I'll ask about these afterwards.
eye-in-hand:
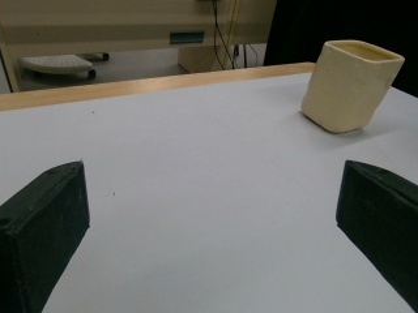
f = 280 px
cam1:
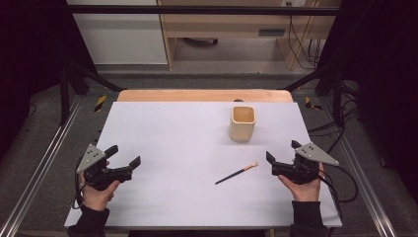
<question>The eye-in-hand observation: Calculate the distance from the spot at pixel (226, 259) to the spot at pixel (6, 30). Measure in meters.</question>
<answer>1.368m</answer>
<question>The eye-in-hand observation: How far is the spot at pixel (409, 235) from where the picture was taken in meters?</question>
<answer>0.073m</answer>
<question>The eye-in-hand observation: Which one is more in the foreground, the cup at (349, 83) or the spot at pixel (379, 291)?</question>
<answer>the spot at pixel (379, 291)</answer>
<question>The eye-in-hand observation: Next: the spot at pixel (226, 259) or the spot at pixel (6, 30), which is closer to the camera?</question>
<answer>the spot at pixel (226, 259)</answer>
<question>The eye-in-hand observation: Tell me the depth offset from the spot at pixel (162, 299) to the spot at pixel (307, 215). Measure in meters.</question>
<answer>0.089m</answer>
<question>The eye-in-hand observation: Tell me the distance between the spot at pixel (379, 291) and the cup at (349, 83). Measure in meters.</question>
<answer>0.250m</answer>
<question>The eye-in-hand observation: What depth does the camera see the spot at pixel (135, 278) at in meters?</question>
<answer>0.207m</answer>
